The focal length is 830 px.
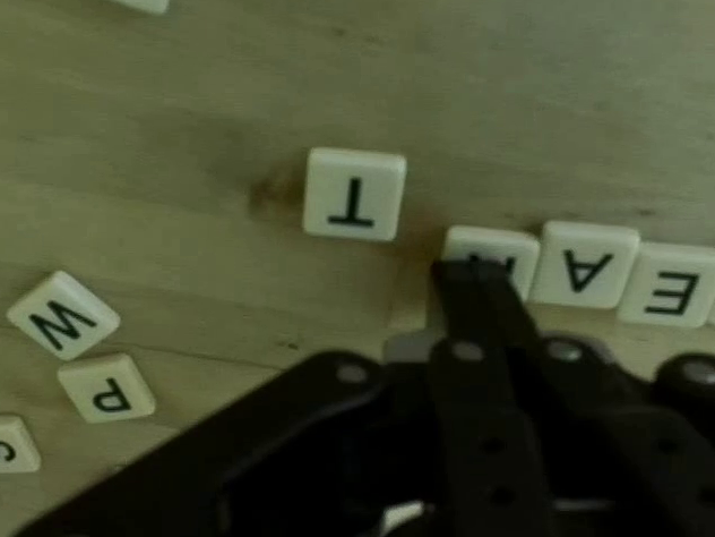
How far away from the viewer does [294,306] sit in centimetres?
18.5

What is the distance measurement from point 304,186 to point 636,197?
65mm

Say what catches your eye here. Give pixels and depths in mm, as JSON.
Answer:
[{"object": "tiles", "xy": [355, 195], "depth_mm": 163}]

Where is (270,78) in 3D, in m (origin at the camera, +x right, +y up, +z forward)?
(-0.016, 0.035, 0.150)

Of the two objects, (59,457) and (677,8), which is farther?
(59,457)

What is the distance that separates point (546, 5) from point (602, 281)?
6.0 cm

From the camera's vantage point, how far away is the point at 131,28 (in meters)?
0.144

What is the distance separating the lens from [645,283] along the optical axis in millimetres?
175

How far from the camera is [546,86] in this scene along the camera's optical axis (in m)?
0.149

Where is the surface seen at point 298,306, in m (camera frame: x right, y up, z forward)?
(-0.013, -0.008, 0.185)

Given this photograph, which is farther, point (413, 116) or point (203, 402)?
point (203, 402)

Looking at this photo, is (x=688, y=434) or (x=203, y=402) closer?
(x=688, y=434)

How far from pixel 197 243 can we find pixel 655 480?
0.109 m

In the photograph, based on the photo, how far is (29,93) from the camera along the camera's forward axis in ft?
0.502

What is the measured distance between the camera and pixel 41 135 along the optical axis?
0.521 ft

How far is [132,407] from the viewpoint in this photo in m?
0.203

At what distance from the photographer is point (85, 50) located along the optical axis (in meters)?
0.147

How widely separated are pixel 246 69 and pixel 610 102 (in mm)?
66
